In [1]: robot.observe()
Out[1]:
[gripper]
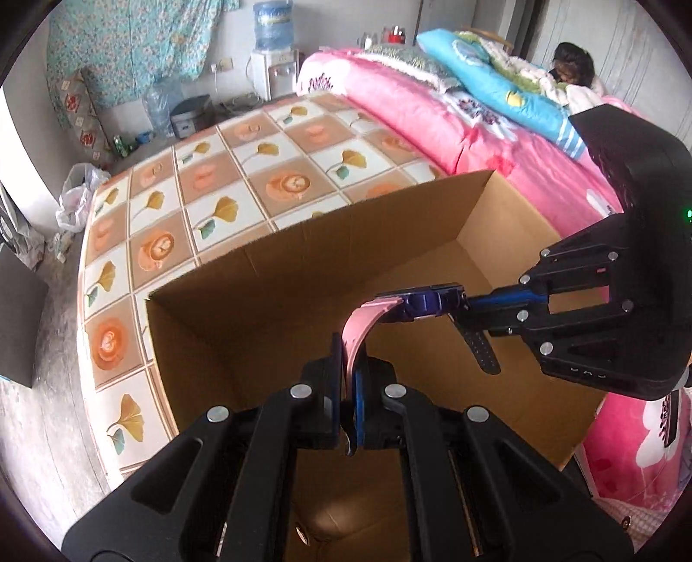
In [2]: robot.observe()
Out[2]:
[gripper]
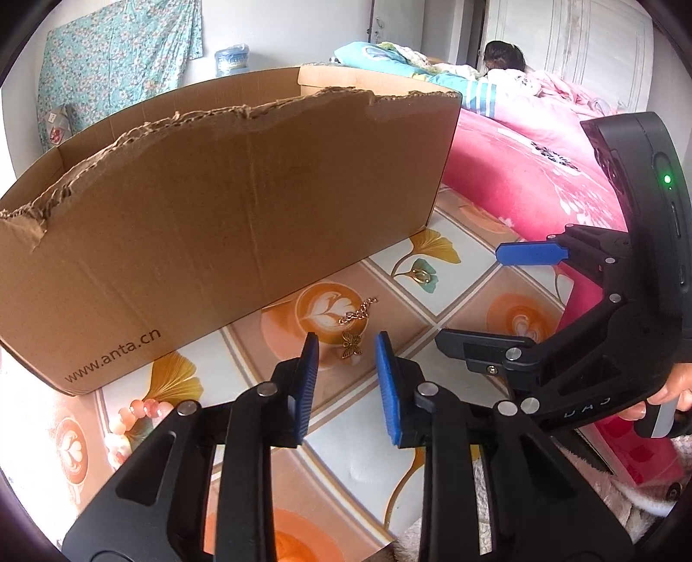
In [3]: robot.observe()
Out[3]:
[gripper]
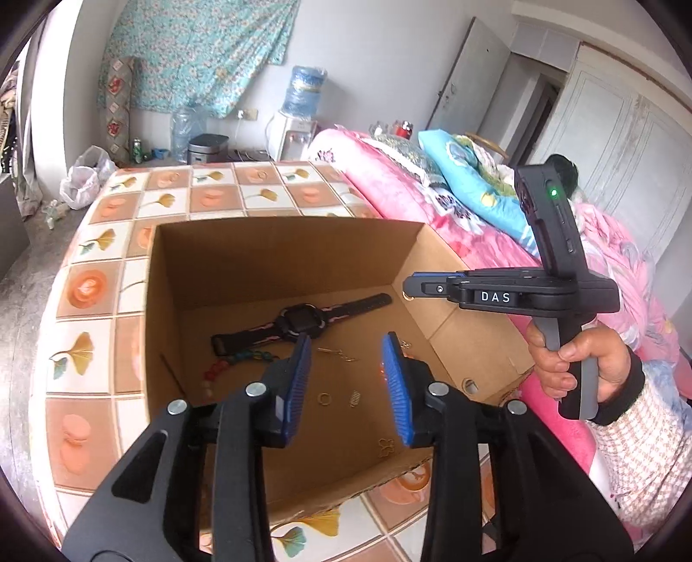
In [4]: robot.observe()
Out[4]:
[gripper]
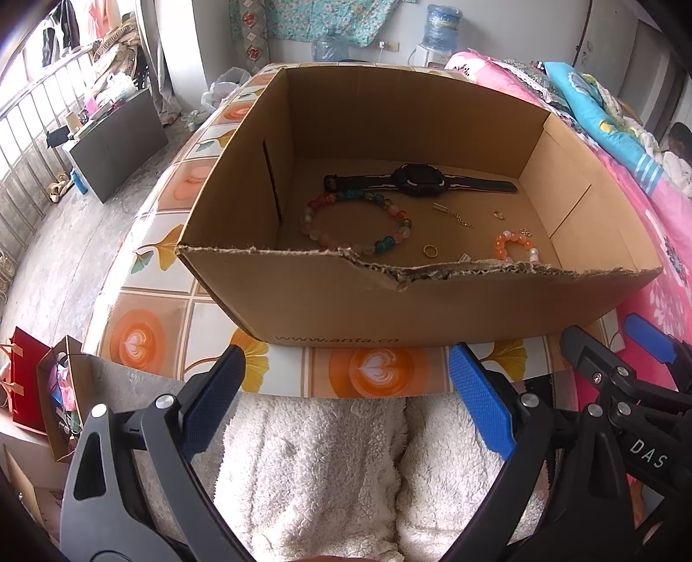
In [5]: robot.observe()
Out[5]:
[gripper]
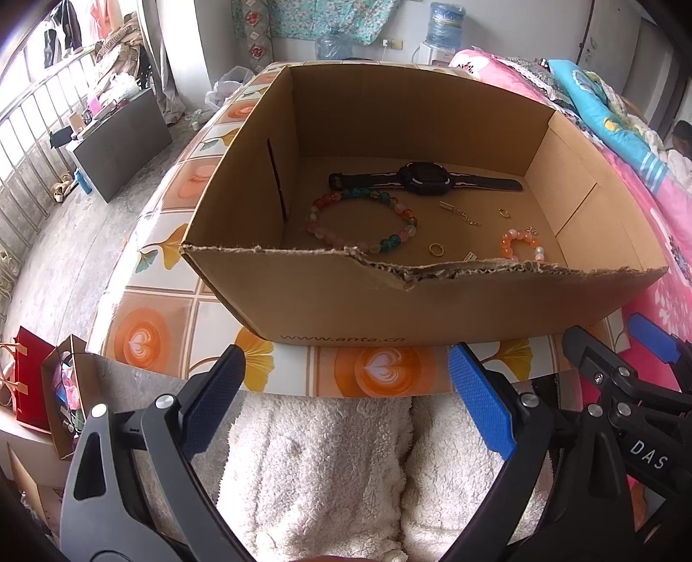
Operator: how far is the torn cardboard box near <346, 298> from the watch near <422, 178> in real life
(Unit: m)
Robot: 0.193 m
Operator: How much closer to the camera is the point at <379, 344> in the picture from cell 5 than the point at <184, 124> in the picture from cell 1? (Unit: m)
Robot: 0.931 m
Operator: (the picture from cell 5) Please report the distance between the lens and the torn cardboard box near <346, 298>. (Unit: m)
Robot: 0.103 m
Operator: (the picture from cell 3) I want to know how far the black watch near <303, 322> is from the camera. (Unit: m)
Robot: 0.277 m
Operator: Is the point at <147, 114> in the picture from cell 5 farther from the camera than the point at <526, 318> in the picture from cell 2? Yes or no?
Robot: yes
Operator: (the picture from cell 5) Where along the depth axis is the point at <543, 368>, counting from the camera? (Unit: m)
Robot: 0.164 m
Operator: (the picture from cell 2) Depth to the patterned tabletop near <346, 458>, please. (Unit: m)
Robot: 0.095 m
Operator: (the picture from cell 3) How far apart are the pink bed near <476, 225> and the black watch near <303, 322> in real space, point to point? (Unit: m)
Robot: 0.530 m
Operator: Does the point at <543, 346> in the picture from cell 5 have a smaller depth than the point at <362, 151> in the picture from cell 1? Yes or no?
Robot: yes
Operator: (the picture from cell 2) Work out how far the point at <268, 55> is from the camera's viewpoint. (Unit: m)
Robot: 1.472 m
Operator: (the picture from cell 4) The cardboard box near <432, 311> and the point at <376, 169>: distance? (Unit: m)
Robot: 0.208 m
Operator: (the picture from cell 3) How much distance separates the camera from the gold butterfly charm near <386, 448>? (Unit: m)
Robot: 0.213 m
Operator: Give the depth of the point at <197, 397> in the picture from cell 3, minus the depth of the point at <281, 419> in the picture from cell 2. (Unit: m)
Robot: 0.124 m
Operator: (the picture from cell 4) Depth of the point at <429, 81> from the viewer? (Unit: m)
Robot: 0.200 m
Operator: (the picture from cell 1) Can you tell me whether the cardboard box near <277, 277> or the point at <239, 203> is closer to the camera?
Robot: the cardboard box near <277, 277>
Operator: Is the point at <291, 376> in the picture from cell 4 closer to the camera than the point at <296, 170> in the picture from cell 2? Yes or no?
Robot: no
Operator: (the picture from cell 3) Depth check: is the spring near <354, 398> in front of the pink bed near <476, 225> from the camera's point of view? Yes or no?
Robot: yes
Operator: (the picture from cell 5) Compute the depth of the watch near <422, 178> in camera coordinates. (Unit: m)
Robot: 0.246 m
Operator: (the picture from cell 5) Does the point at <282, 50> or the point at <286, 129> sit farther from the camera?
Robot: the point at <282, 50>
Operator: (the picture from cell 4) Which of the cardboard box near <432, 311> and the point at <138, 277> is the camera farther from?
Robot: the point at <138, 277>
